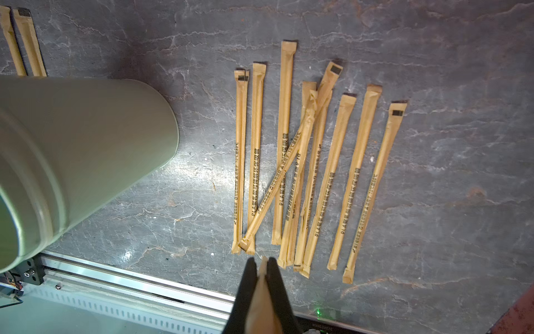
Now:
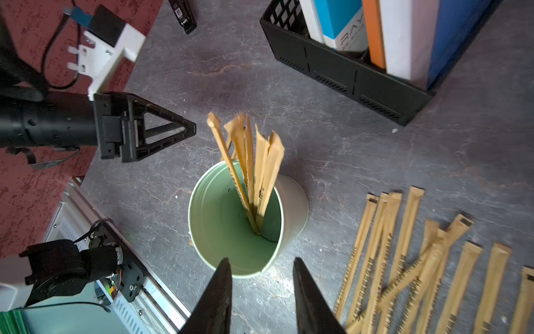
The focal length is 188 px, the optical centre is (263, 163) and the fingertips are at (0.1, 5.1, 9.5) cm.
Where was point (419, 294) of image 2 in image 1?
[299, 167]
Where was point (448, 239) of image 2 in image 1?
[319, 99]
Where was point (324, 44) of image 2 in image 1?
out of view
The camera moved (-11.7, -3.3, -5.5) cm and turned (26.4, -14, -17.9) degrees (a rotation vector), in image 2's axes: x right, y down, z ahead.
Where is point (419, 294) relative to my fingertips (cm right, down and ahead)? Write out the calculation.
In image 1: (299, 167)
Lens distortion: small
Without the rotation = (299, 167) rotated by (-26.4, 14, 17.9) degrees = (340, 288)
Disparity in x = 340 - 419 = -79 px
Pixels from centre = 340 - 263 = 77 px
Depth = (focal length * move right - pixels from centre * move ahead) / disparity = (188 * (-11.7) - 77 * (-5.5)) / (-79) = (-2199.6 - (-423.5)) / (-79) = -1776.1 / (-79) = 22.5 cm
Right of the camera ~ 18.7 cm
Down from the camera ~ 14.7 cm
Offset = (right, down, depth) - fingertips = (18.7, 14.7, 22.5) - (0.1, 5.1, 9.5) = (18.6, 9.6, 13.0) cm
Between the fingers? no
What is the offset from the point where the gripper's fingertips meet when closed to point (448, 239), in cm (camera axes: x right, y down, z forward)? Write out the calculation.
In image 1: (319, 99)
Lens distortion: small
Without the rotation = (319, 99) rotated by (-26.4, 14, 17.9) degrees = (377, 215)
Disparity in x = 377 - 448 = -71 px
Pixels from centre = 377 - 263 = 114 px
Depth = (focal length * move right - pixels from centre * move ahead) / disparity = (188 * (-11.7) - 114 * (-5.5)) / (-71) = (-2199.6 - (-627)) / (-71) = -1572.6 / (-71) = 22.1 cm
Right of the camera ~ 21.9 cm
Down from the camera ~ 8.4 cm
Offset = (right, down, depth) - fingertips = (21.9, 8.4, 22.1) - (0.1, 5.1, 9.5) = (21.8, 3.3, 12.6) cm
Between the fingers? no
